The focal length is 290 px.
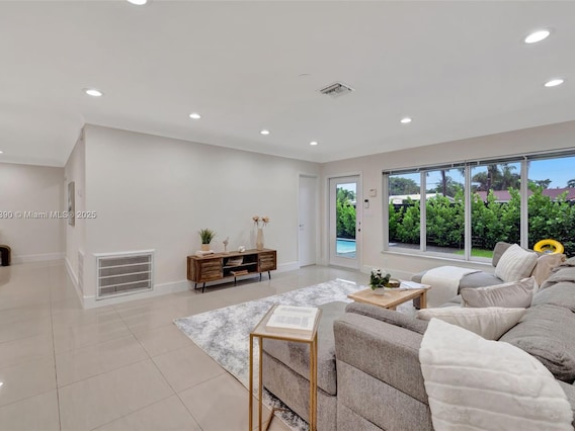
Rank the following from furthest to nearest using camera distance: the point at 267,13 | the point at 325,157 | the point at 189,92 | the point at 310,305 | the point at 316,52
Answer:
the point at 325,157, the point at 310,305, the point at 189,92, the point at 316,52, the point at 267,13

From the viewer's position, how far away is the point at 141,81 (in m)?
2.83

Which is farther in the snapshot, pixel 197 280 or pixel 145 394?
pixel 197 280

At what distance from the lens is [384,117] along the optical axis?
4005mm

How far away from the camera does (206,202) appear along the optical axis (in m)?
4.98

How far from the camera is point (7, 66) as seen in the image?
2.54m

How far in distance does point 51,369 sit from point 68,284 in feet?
10.9

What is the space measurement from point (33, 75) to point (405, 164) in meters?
5.27

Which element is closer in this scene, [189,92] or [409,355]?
[409,355]

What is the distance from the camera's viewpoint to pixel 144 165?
432cm

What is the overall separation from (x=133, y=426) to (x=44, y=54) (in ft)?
9.37

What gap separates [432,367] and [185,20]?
2.41m

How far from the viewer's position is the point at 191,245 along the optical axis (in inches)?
190

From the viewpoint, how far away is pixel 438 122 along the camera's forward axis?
421 cm

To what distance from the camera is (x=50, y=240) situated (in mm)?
7599

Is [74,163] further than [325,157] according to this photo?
No

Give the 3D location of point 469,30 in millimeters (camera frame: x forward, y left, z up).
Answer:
(2041, -1300, 1321)

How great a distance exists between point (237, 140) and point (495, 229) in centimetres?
445

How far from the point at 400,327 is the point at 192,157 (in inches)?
168

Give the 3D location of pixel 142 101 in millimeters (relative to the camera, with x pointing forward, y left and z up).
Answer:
(3343, 1680, 1318)

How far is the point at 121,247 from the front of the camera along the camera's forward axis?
4139mm

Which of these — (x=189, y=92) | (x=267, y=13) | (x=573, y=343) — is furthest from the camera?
(x=189, y=92)

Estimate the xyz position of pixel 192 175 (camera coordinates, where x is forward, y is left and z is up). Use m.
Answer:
(4.82, 1.58, 0.67)
